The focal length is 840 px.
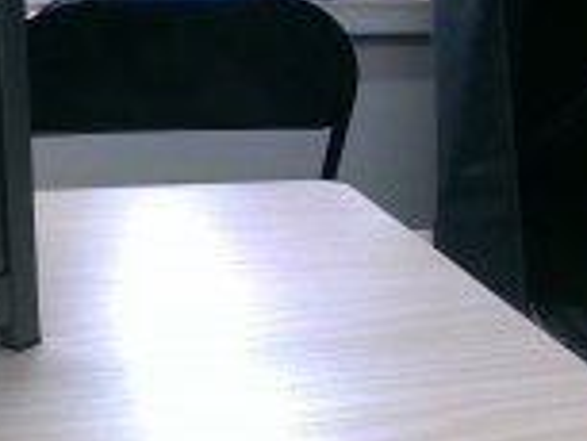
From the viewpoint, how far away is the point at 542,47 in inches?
56.22

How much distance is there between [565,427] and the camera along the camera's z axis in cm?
29.8

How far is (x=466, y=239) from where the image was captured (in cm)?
144.8

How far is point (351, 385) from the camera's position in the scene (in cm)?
32.8

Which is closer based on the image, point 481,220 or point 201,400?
point 201,400

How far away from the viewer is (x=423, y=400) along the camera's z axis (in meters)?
0.313

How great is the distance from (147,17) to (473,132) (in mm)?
664

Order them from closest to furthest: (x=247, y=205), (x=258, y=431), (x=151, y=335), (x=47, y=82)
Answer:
(x=258, y=431) → (x=151, y=335) → (x=247, y=205) → (x=47, y=82)

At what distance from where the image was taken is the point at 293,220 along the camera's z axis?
564 mm

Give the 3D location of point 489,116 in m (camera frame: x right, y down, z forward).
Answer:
(0.318, -0.169, 1.410)

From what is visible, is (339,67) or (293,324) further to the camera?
(339,67)

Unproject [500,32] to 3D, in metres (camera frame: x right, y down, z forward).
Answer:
(0.333, -0.305, 1.397)

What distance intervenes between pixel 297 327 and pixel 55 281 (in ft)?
0.466

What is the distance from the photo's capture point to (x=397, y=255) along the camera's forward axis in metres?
0.490

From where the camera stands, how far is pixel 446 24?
1440mm

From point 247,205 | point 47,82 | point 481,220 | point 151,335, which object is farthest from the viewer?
point 481,220

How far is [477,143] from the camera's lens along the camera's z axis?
141.9 cm

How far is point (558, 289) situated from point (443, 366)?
4.131ft

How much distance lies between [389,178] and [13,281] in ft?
5.078

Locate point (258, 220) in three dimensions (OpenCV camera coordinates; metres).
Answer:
(-0.024, 0.000, 0.563)

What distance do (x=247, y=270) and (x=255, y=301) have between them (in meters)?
0.050

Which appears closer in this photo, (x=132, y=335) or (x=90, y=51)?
(x=132, y=335)

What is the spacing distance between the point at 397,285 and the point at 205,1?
0.622 meters
